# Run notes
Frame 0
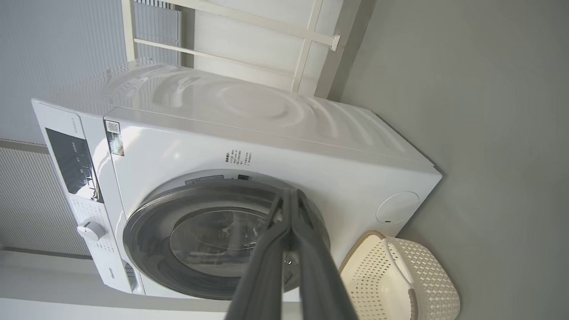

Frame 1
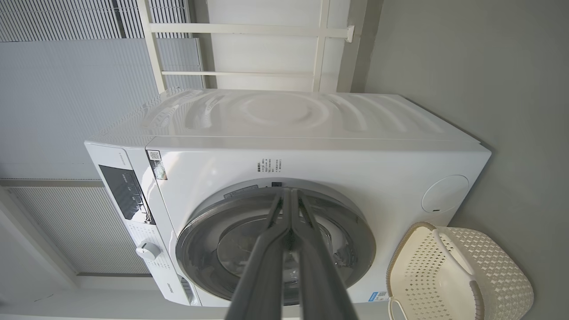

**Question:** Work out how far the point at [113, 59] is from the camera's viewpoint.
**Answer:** 99.2 centimeters

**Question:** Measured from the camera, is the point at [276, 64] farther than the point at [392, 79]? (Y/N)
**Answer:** Y

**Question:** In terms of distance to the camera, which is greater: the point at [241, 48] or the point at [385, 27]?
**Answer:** the point at [241, 48]

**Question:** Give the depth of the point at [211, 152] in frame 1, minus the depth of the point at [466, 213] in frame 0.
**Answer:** -7.6 centimeters

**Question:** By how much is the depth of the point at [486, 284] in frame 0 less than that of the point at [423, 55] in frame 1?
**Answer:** 26.7 centimeters

